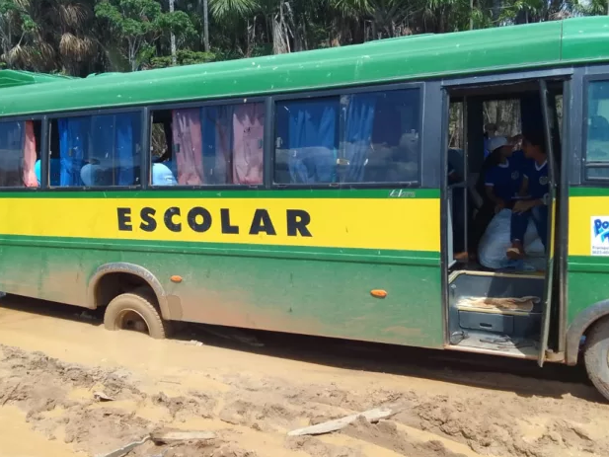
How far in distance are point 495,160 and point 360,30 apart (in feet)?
36.7

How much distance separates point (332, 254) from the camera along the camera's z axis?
5540mm

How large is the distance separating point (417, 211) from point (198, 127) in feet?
7.79

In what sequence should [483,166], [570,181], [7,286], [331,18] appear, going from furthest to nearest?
[331,18], [7,286], [483,166], [570,181]

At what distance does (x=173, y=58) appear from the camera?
63.8ft

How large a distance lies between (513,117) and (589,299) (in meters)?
2.47

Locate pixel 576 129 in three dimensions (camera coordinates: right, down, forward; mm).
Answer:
(1989, -722, 4638)

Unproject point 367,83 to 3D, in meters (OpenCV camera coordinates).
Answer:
(0.53, -1.22, 5.29)

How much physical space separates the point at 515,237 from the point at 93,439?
3.94 meters

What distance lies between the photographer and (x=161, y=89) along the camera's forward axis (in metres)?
6.33

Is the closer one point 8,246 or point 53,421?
point 53,421

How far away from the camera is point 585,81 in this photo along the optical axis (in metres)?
4.59

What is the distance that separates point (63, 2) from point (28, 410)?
19.8 metres

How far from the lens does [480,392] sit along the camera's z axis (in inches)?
205

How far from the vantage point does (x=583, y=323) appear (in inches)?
184

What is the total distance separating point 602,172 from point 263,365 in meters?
3.46

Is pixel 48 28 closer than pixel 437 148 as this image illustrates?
No

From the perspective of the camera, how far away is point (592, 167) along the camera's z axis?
4588 millimetres

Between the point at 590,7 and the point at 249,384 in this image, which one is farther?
the point at 590,7

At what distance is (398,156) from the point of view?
5209 mm

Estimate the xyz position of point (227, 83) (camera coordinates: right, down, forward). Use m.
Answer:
(-0.73, -1.37, 5.95)

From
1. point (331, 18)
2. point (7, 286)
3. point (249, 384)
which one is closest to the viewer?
point (249, 384)

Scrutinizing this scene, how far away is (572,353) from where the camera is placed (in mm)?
4785
